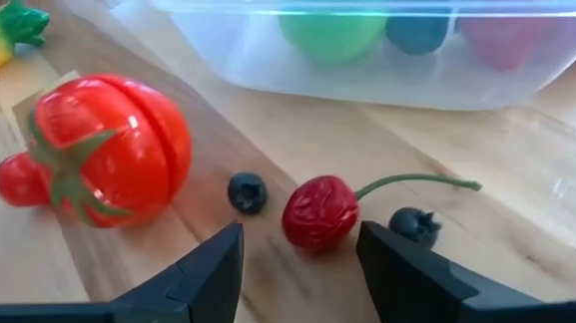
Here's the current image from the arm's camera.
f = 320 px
In camera terms, does the TCP go up or down to point at the dark berry located at (x=246, y=187)?
up

How far must the jaws travel forward to reach the level of the dark berry located at (x=246, y=187)? Report lengths in metres. Leave out the unit.
0.017

In which direction and by how much should the end effector translate sideways to align with the dark berry located at (x=246, y=187)? Report lengths in metres. Leave out the unit. Use signs: + is right.
-0.021

